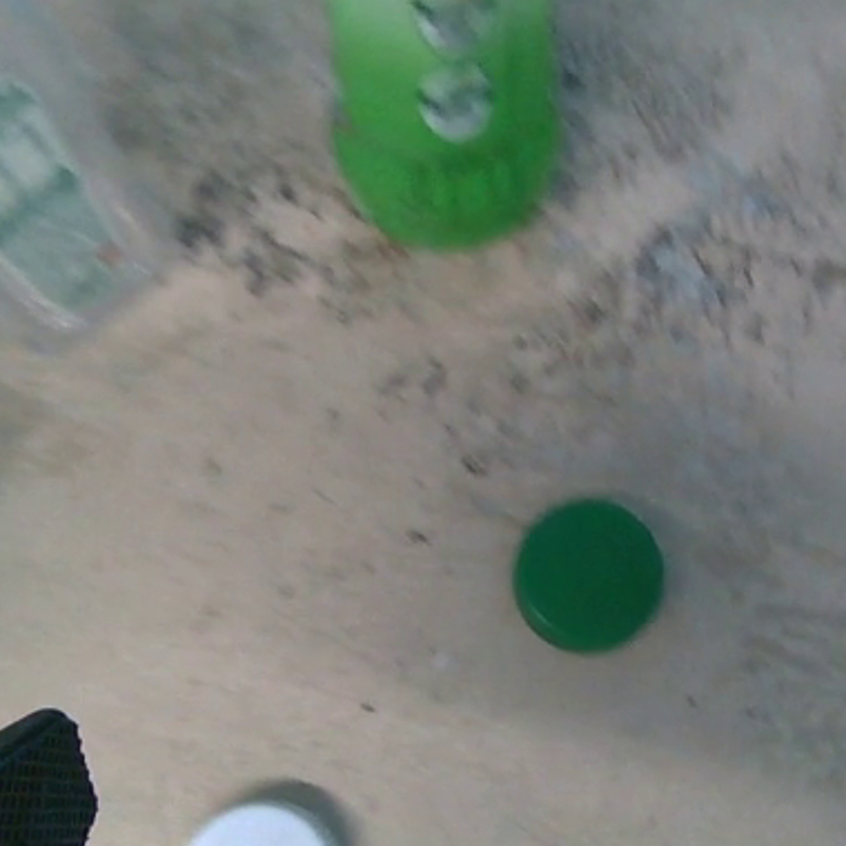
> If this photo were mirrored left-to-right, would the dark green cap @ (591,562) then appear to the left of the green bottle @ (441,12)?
Yes
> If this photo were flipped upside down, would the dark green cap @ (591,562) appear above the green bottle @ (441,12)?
Yes
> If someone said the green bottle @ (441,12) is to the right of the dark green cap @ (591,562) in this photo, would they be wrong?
Yes
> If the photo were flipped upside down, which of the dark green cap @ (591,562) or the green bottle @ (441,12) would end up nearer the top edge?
The dark green cap
